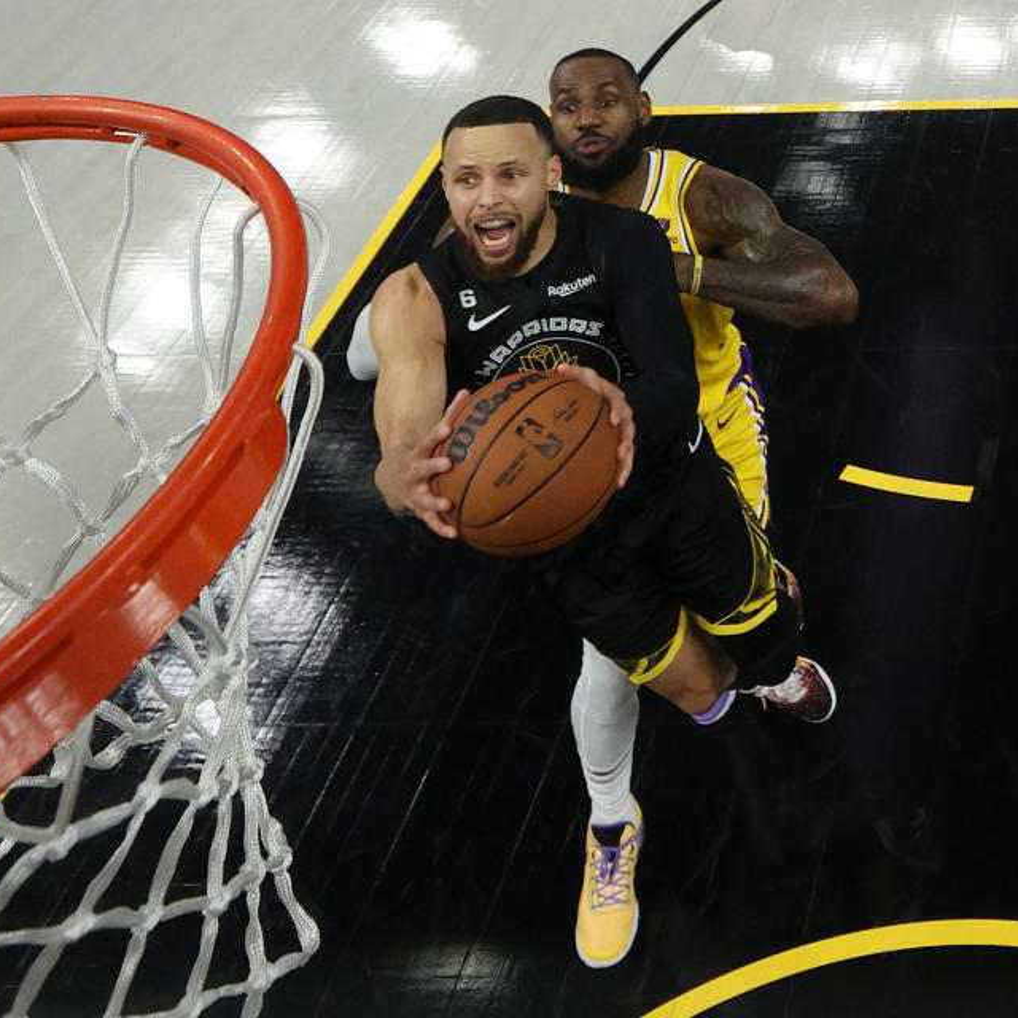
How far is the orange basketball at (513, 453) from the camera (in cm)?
242.4
